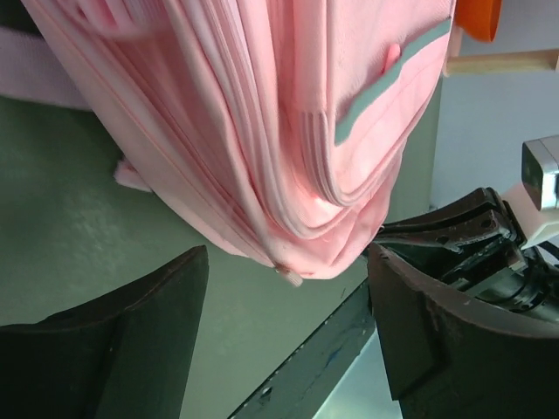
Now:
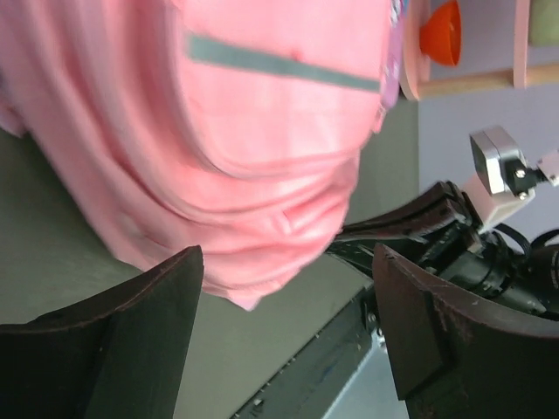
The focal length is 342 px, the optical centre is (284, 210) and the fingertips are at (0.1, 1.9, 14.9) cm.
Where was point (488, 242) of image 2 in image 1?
[526, 256]
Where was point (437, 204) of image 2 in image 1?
[478, 214]
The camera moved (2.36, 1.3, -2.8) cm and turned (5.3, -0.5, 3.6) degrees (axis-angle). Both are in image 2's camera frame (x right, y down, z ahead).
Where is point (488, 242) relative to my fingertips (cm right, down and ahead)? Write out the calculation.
In image 1: (526, 256)
Lens distortion: small
With the camera's turn undone = (526, 256) rotated by (-5.3, 0.5, -3.6) degrees = (538, 273)
Parallax in x = 538 - 488 = 50 px
Pixels from centre = 538 - 284 = 254 px
Depth = (focal length * move right - pixels from centre * move ahead) / parallax = (342 * 2.36 - 254 * (-2.8)) / 50 = (807.12 - (-711.2)) / 50 = 1518.32 / 50 = 30.4 cm
Right of the camera ~ 18.4 cm
Down from the camera ~ 2.9 cm
Offset = (right, down, depth) - fingertips = (18.4, 2.9, 30.4) - (0.1, 1.9, 14.9) = (18.3, 1.0, 15.5) cm
Between the fingers? no
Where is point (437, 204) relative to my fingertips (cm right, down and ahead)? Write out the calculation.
In image 1: (478, 214)
Lens distortion: small
With the camera's turn undone = (478, 214) rotated by (-5.3, 0.5, -3.6) degrees = (484, 233)
Parallax in x = 484 - 437 = 47 px
Pixels from centre = 484 - 284 = 200 px
Depth = (focal length * move right - pixels from centre * move ahead) / parallax = (342 * 2.36 - 200 * (-2.8)) / 47 = (807.12 - (-560)) / 47 = 1367.12 / 47 = 29.1 cm
Right of the camera = (x - centre x) * depth / focal length = (437 - 284) * 29.1 / 342 = 13.0 cm
Down from the camera = (y - centre y) * depth / focal length = (204 - 210) * 29.1 / 342 = -0.5 cm
Offset = (right, down, depth) - fingertips = (13.0, -0.5, 29.1) - (0.1, 1.9, 14.9) = (12.9, -2.4, 14.2) cm
Between the fingers? no
